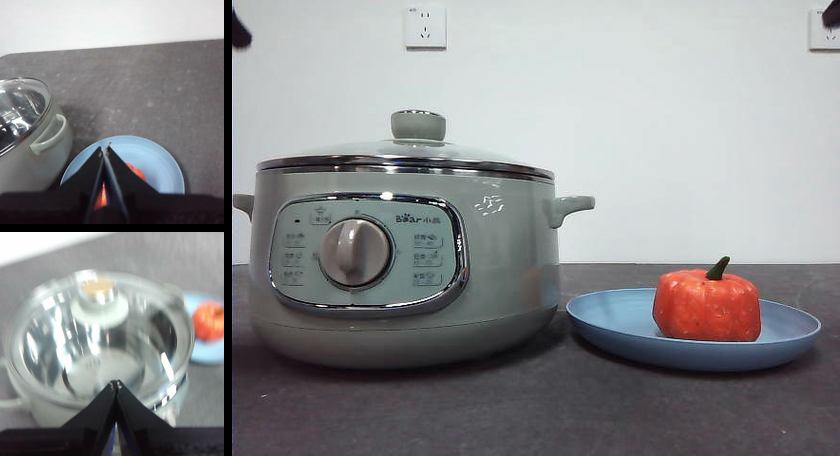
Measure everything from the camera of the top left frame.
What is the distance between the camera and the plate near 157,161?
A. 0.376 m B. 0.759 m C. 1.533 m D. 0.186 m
A.
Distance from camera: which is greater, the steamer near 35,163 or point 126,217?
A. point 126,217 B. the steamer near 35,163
B.
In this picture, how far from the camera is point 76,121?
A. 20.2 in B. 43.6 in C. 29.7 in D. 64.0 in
A.
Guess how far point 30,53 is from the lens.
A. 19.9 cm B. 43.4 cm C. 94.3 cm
C.
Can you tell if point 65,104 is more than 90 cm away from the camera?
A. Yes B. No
B.
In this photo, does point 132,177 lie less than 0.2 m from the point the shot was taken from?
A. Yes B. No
A.
